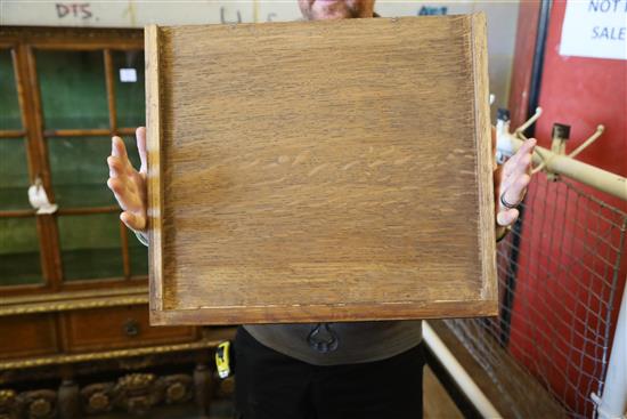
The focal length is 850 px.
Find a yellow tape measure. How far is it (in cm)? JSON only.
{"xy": [222, 359], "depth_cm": 168.1}
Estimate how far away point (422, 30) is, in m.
1.26
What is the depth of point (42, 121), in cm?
222.4
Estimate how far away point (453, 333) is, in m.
2.23
